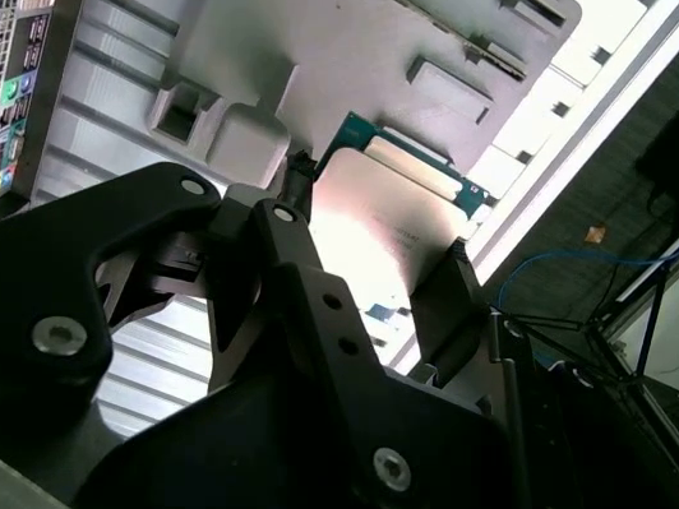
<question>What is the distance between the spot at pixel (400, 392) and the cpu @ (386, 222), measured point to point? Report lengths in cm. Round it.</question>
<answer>7</answer>
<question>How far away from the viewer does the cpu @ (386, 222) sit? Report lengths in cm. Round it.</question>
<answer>15</answer>
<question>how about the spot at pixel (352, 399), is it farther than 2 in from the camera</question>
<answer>yes</answer>
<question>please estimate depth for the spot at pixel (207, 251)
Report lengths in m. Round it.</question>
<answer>0.11</answer>
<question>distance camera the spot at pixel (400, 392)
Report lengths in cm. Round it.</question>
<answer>9</answer>
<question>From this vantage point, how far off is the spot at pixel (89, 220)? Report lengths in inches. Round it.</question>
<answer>3</answer>
